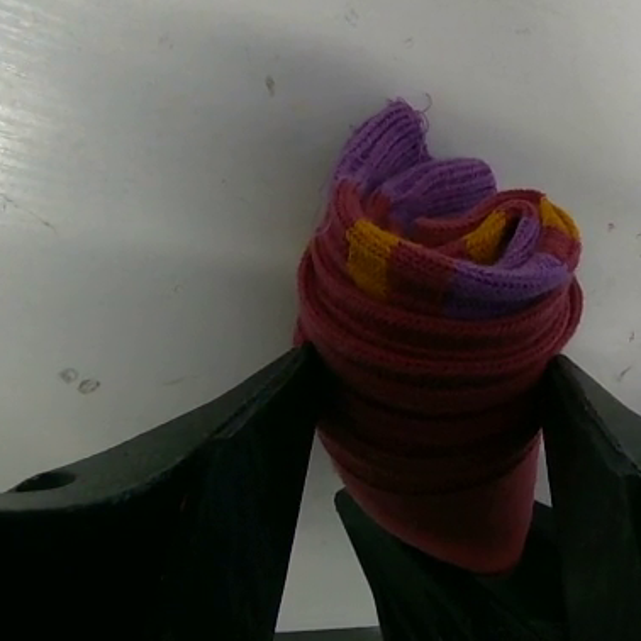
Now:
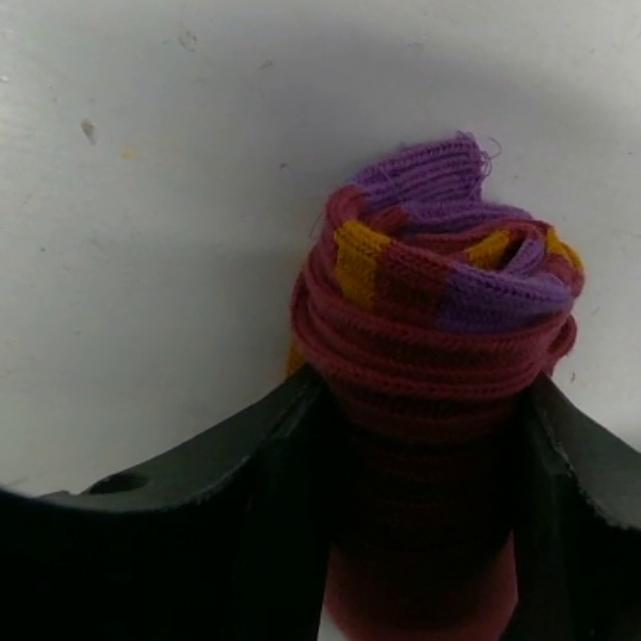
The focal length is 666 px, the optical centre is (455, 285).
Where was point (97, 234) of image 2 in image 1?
[263, 172]
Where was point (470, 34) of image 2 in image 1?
[566, 25]
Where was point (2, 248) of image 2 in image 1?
[192, 178]
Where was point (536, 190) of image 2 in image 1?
[610, 163]
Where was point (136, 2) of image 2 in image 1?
out of view
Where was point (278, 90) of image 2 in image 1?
[413, 63]
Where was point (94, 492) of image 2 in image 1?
on the gripper
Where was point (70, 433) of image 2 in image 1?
[221, 342]
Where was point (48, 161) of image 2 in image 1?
[235, 109]
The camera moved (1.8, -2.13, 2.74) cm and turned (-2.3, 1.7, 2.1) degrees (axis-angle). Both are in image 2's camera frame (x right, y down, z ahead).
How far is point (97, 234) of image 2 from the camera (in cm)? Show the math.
In image 1: (263, 172)
Lens distortion: small
Corrected for the turn = (263, 172) rotated by (2.3, -1.7, -2.1) degrees = (235, 151)
Shift in x = 235 − 97 = 138 px
Pixels from centre = 235 − 455 = -220 px
Depth = (focal length × move right − pixels from centre × move ahead) ÷ shift = (666 × 1.8 − (-220) × 2.74) ÷ 138 = (1198.8 − (-602.8)) ÷ 138 = 1801.6 ÷ 138 = 13.1 cm
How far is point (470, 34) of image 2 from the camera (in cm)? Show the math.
In image 1: (566, 25)
Lens distortion: small
Corrected for the turn = (566, 25) rotated by (2.3, -1.7, -2.1) degrees = (537, -9)
Shift in x = 537 − 470 = 67 px
Pixels from centre = 537 − 455 = 82 px
Depth = (focal length × move right − pixels from centre × move ahead) ÷ shift = (666 × 1.8 − 82 × 2.74) ÷ 67 = (1198.8 − 224.68) ÷ 67 = 974.12 ÷ 67 = 14.5 cm
